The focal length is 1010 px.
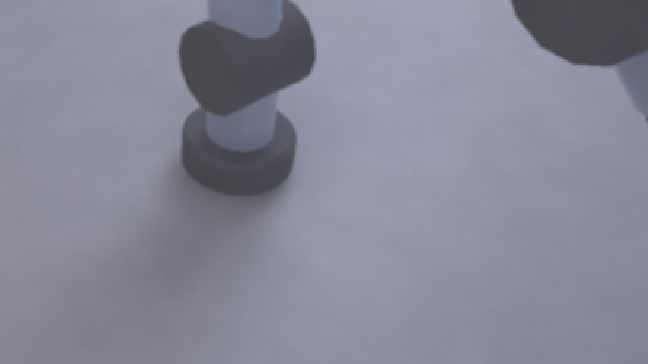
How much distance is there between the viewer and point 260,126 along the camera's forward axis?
2.759 ft

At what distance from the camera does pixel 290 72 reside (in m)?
0.812

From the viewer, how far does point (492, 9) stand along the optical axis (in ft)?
3.761

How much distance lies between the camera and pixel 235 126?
0.834m

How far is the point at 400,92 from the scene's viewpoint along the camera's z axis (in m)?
1.006

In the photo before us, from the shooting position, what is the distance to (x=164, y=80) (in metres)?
0.974

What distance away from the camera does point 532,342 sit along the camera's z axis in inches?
30.76

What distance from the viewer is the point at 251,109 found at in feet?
2.703
